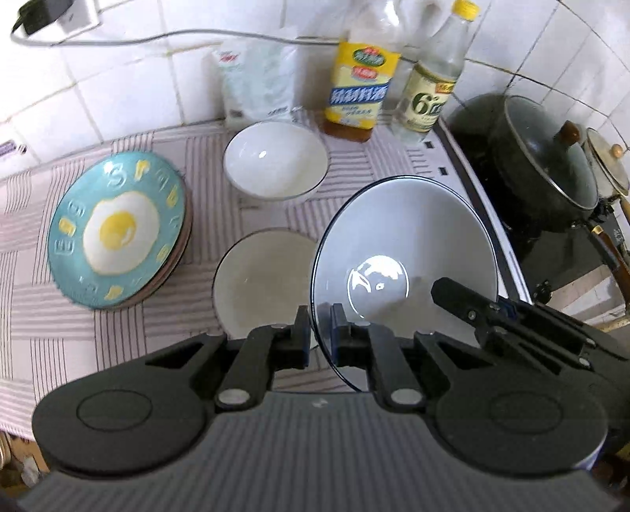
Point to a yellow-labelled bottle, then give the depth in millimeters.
[360, 90], 334 millimeters
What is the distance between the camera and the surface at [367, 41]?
That's 272 millimeters.
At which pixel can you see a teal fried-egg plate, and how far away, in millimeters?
[118, 230], 295 millimeters
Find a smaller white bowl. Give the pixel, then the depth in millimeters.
[276, 159], 358 millimeters
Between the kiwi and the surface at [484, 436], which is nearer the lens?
I don't see the kiwi anywhere in the frame.
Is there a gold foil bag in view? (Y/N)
N
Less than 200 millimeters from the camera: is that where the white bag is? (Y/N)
N
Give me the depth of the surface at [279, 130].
Close to 343 millimeters.
